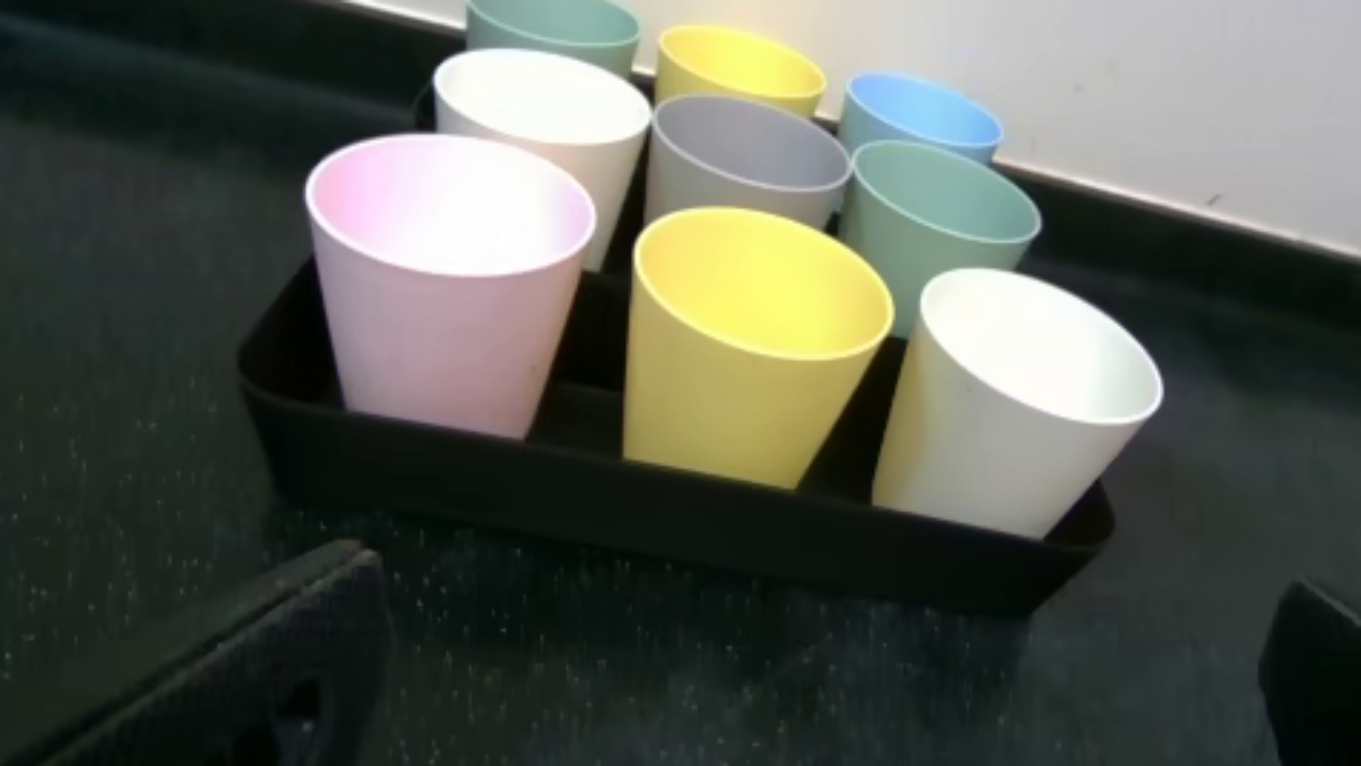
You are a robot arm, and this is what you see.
To reach the yellow cup at (761, 304), the pink cup at (450, 218) would have to move horizontally in the image, toward the right.
Which way the white cup at (1016, 355) moves to reach the yellow cup at (761, 304), left or right in the image: left.
Toward the pink cup at (450, 218), the white cup at (1016, 355) must move in the image in this vertical direction: up.
